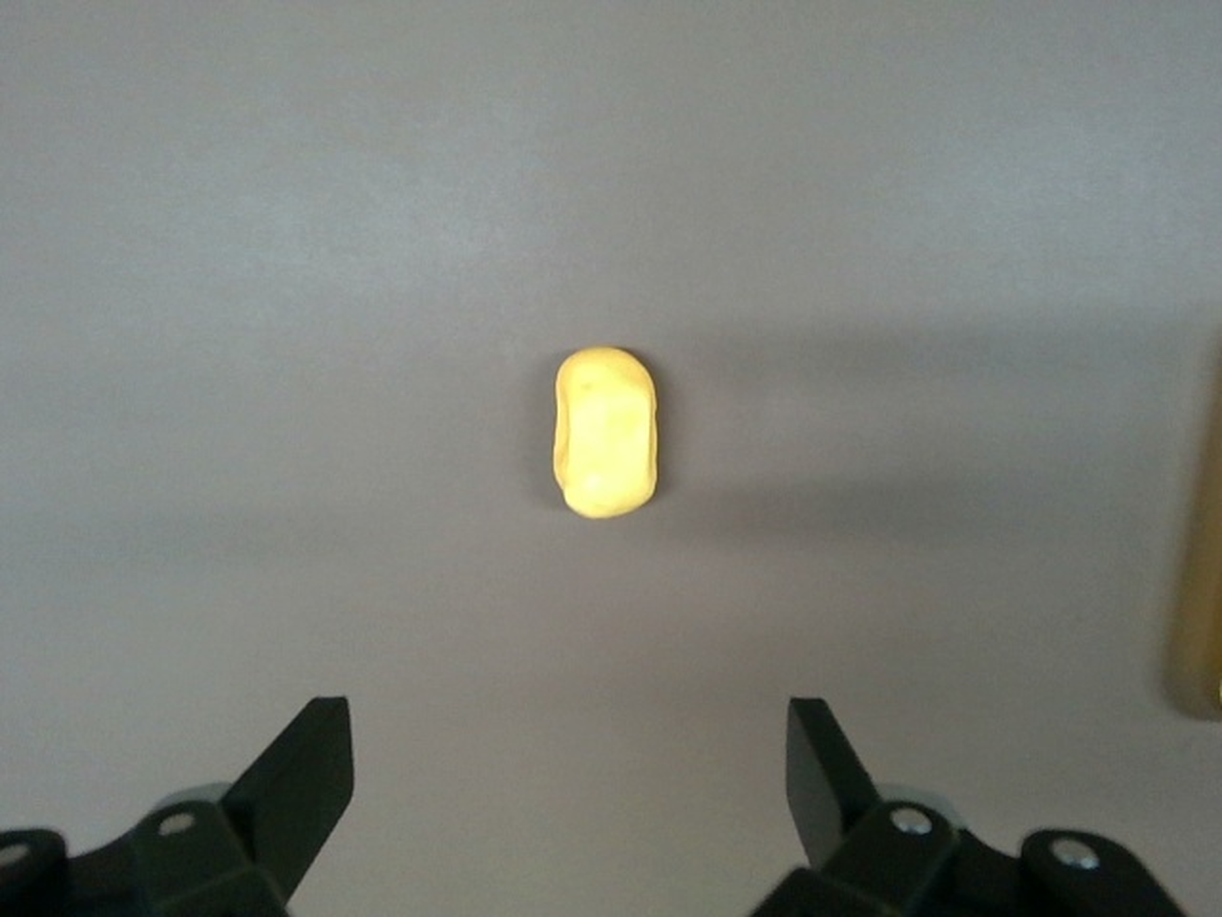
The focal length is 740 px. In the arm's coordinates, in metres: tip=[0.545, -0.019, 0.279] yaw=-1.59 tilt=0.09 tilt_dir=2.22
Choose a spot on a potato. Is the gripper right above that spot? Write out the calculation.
Potato: pixel (608, 432)
Where the gripper would land: (633, 506)
Error right in the picture ≈ -0.009 m
Error up in the picture ≈ 0.049 m
Picture right, in the arm's axes = (cos(yaw), sin(yaw)) = (cos(-1.59), sin(-1.59)) = (-0.019, -1.000)
Picture up, in the arm's axes = (-sin(yaw), cos(yaw)) = (1.000, -0.019)
Move = error right × picture right + error up × picture up = -0.009 × (-0.019, -1.000) + 0.049 × (1.000, -0.019) = (0.049, 0.008) m
Target = tip + move = (0.545, -0.019) + (0.049, 0.008) = (0.594, -0.011) m
Length of the move = √(0.049² + 0.008²) = 0.050 m
Lined up (within 0.02 m)? 0.050 ≥ 0.02, so no
